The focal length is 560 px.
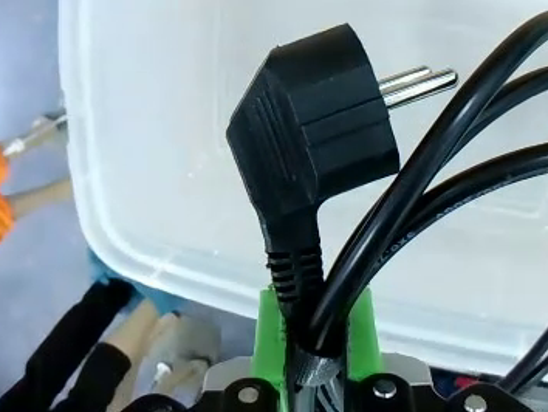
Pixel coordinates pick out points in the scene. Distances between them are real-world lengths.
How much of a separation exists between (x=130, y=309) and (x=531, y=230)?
144.6 centimetres

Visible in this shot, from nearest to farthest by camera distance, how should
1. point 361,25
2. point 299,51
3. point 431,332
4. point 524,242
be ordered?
point 299,51 → point 431,332 → point 361,25 → point 524,242

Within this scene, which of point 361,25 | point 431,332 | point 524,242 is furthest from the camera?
point 524,242

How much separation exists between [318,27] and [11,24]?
1529 mm

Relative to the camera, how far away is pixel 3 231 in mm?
1389

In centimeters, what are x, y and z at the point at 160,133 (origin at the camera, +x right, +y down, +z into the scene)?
(-8.0, -5.0, 38.5)

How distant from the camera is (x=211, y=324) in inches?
73.14

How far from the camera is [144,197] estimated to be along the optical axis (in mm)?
378

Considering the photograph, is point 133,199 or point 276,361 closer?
point 276,361

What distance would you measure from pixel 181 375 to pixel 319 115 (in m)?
1.910

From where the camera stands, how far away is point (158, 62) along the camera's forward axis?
1.182 ft

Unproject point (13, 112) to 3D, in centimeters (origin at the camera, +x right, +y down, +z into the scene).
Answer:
(-86.8, -30.0, 170.8)

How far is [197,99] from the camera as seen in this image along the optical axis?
0.393 m

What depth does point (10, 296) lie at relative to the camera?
2205 millimetres

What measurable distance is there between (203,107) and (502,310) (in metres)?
0.269

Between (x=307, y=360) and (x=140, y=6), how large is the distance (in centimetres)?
25.9

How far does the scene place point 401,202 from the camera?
0.123 meters

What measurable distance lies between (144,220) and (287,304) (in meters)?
0.253

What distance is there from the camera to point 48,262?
6.521 ft

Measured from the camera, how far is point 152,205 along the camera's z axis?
382mm

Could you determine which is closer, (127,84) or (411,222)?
(411,222)

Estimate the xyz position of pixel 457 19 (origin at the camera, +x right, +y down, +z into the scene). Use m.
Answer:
(0.110, -0.113, 0.314)

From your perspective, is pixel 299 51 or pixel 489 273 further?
pixel 489 273
